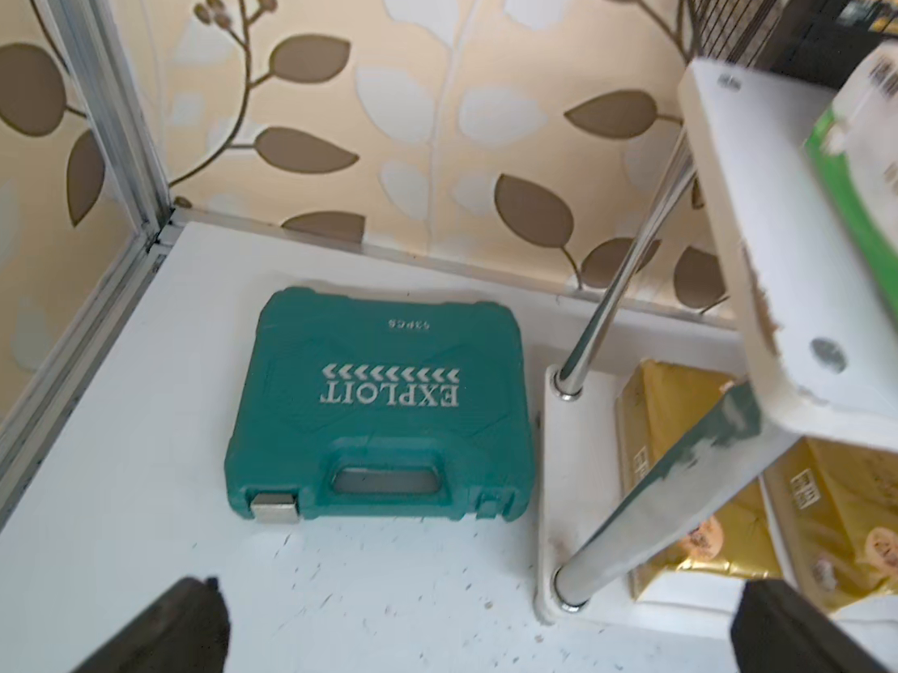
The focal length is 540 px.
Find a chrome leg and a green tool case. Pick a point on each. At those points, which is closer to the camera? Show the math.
Chrome leg: pixel (736, 444), depth: about 20.9 cm
Green tool case: pixel (385, 393), depth: about 46.3 cm
Compare the depths: 20.9 < 46.3
Closer: chrome leg
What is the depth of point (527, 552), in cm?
46.2
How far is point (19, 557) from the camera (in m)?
0.394
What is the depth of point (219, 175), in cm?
60.2
